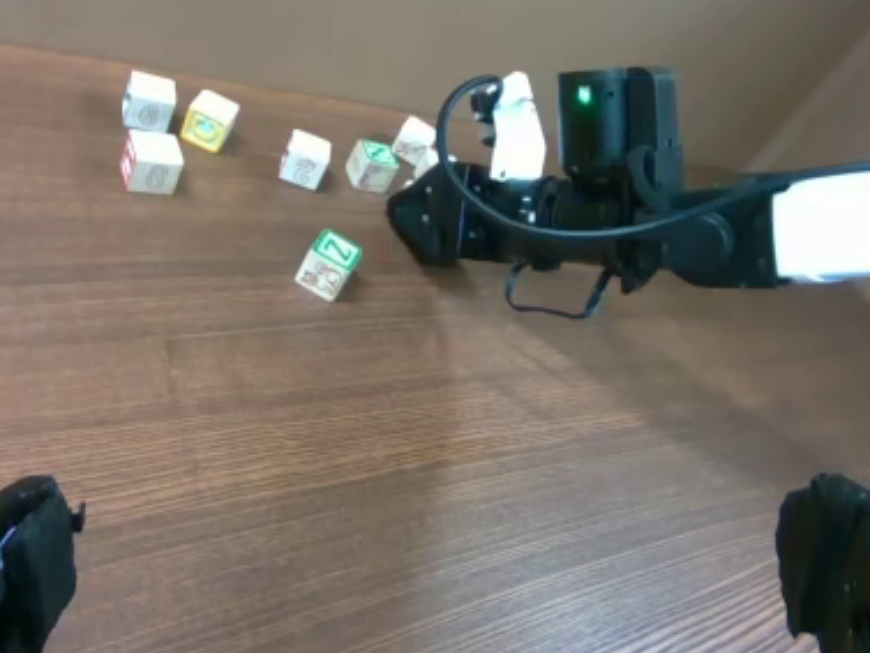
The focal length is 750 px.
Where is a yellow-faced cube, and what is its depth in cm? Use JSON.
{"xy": [213, 109], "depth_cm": 54.4}
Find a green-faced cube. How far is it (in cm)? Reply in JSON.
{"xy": [372, 167], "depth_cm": 60.4}
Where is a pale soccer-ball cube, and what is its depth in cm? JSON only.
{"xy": [151, 160], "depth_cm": 47.4}
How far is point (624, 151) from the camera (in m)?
0.447
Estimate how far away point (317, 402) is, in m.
0.428
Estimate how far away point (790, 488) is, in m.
0.592
